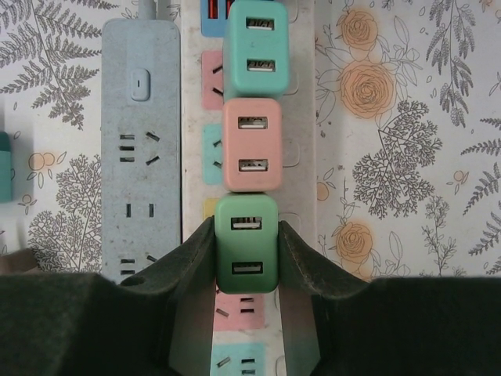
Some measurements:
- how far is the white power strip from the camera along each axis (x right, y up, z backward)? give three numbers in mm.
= [29, 17, -179]
